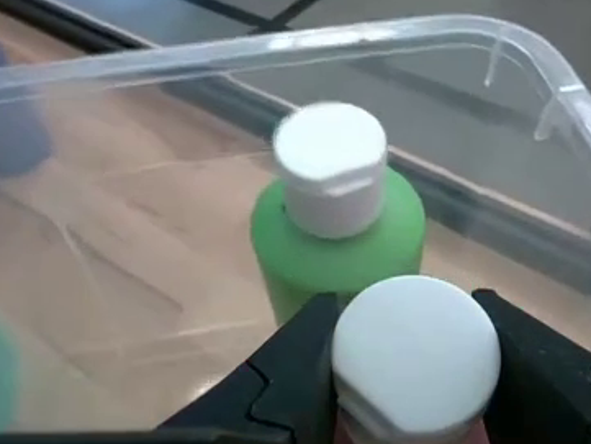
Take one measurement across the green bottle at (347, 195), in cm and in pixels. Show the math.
Actual size ~ 4.5 cm
Opposite edges: (251, 230), (401, 176)
Size in the image = sqrt((401 - 251)**2 + (230 - 176)**2) = 159 px
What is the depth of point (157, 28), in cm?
205.3
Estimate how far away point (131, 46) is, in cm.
43.0
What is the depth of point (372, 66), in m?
0.194
